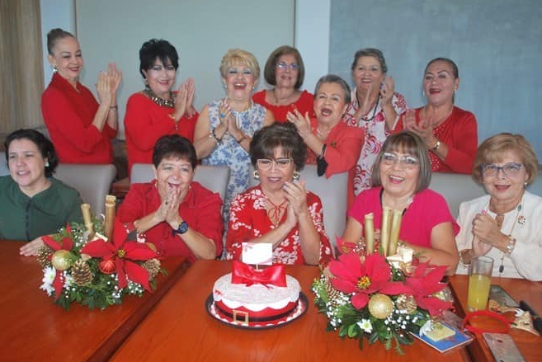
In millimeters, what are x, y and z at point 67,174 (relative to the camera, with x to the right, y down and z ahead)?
(-1039, -33, 2550)

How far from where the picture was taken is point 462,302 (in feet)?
5.31

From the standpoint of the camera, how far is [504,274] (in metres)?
1.98

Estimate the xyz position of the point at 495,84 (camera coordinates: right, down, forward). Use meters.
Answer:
(1.92, -0.83, 4.28)

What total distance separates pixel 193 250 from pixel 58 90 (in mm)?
1479

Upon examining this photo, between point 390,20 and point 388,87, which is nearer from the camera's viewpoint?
point 388,87

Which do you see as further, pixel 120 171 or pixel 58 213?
pixel 120 171

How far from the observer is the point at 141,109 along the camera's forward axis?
2933 millimetres

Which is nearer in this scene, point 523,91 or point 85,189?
point 85,189

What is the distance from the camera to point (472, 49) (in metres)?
4.27

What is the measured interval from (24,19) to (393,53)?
3697 mm

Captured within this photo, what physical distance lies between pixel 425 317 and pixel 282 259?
3.05ft

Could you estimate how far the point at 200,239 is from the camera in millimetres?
2093

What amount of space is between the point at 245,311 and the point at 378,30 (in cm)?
357

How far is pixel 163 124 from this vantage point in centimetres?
294

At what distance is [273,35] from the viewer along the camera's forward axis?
473 centimetres

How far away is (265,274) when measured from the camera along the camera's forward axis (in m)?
1.57

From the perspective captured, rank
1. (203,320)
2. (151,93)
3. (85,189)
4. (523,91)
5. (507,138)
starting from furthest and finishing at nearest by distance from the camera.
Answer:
(523,91) → (151,93) → (85,189) → (507,138) → (203,320)

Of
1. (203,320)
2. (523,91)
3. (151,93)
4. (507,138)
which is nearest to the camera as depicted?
(203,320)

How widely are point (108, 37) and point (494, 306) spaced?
461 centimetres

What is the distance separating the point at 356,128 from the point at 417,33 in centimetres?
209

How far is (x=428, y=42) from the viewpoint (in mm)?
4338

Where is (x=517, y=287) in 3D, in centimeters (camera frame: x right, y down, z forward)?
(87, 38, 176)
